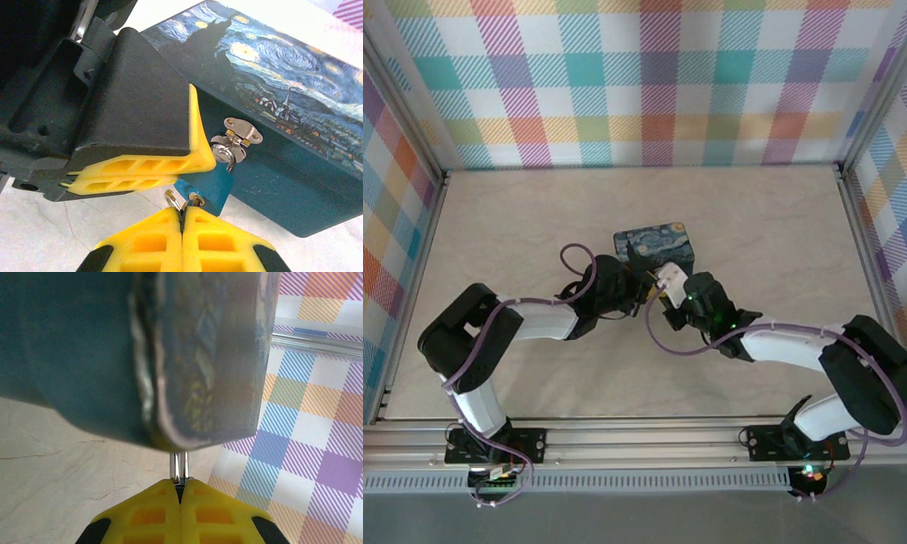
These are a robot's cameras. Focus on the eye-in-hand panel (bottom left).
Operator: How far are the tips of the gripper jaws from the shackle at pixel (x=179, y=468)? A rough figure will do.
Robot: 1 centimetre
